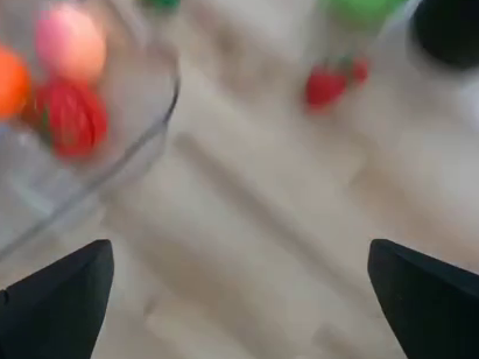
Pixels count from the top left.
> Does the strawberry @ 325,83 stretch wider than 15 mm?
Yes
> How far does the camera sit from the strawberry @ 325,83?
294 mm
